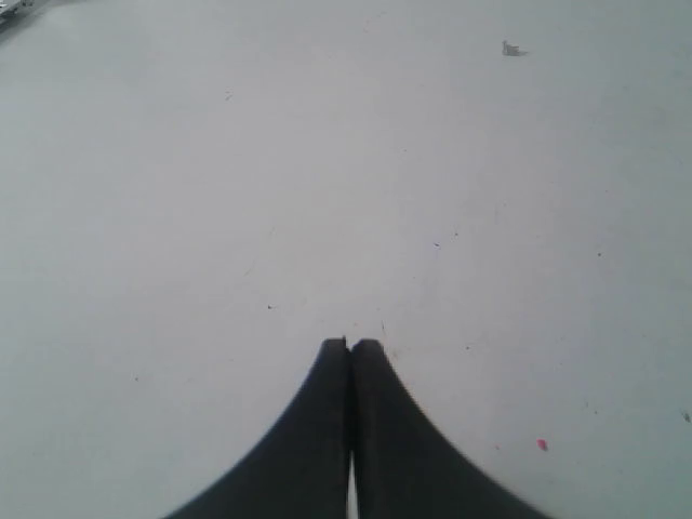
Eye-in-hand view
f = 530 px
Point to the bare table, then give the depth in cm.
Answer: (325,162), 40.0 centimeters
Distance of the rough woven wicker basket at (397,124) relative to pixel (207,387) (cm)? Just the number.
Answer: rough woven wicker basket not visible
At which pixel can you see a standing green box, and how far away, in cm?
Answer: not visible
